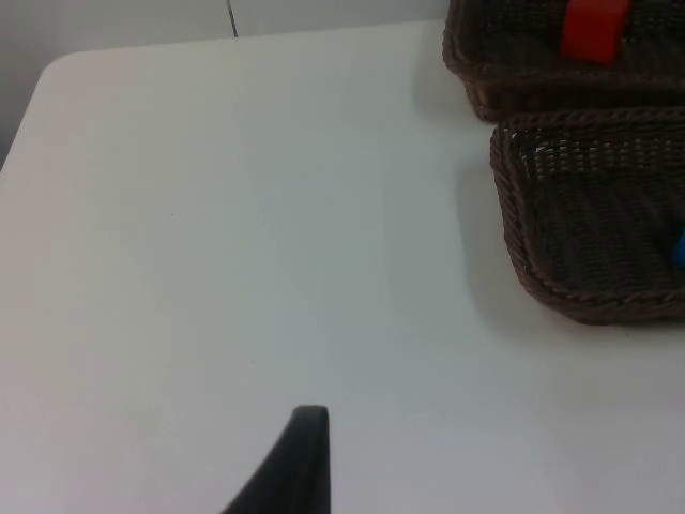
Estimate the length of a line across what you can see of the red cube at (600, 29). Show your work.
Real size ≈ 5.3 cm
Edge pixels: (564, 22), (622, 34)
Apparent size = sqrt((622 - 564)^2 + (34 - 22)^2) = 59 px
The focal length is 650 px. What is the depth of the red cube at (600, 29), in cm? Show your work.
Distance from the camera = focal length * real size / apparent size = 650 * 5.3 / 59 = 58.4 cm
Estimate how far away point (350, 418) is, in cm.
43.4
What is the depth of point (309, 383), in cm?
45.3
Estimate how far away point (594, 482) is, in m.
0.398
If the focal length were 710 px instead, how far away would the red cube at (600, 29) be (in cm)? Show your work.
Distance from the camera = focal length * real size / apparent size = 710 * 5.3 / 59 = 63.8 cm
